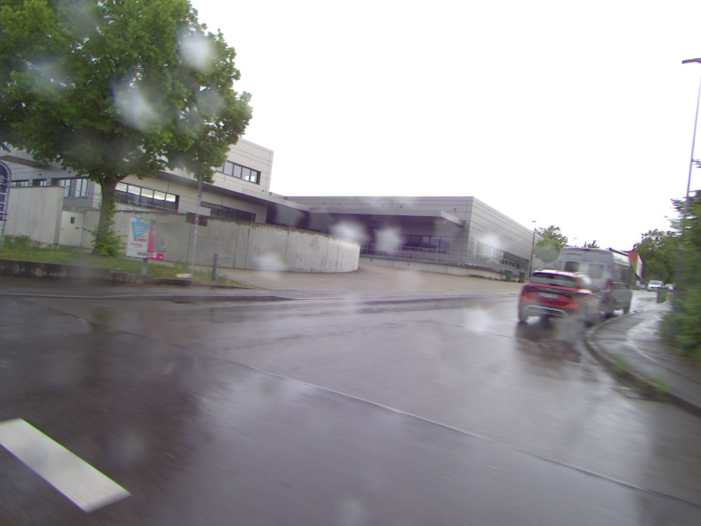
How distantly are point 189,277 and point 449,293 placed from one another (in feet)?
40.9

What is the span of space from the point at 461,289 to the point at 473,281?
9.21m

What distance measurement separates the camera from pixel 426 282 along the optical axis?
26.2 meters

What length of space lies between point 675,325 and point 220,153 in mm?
14264

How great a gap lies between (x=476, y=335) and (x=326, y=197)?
42.6 meters

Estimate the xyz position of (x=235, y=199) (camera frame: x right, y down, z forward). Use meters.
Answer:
(-10.58, -5.67, 40.85)

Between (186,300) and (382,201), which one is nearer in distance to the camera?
(186,300)

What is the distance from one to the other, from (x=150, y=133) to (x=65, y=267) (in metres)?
3.93

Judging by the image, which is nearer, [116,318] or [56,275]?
[116,318]

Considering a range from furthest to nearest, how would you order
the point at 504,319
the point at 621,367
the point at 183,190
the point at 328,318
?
the point at 183,190, the point at 504,319, the point at 328,318, the point at 621,367

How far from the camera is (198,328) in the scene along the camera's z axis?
24.7 ft

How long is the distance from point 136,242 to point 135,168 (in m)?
4.42

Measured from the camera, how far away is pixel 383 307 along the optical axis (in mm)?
12953

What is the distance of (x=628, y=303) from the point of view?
705 inches

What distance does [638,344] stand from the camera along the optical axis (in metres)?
9.24

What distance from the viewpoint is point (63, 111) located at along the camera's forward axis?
38.2 ft

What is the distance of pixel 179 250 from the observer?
22.6 m

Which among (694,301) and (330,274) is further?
(330,274)

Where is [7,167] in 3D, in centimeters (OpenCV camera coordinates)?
(-974, -260, 1291)

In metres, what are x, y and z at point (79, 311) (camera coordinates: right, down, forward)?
(-5.06, 0.88, 8.32)

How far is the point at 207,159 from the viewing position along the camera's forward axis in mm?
15609

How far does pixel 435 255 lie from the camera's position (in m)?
41.5

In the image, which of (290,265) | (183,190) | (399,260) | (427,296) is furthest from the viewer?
(399,260)
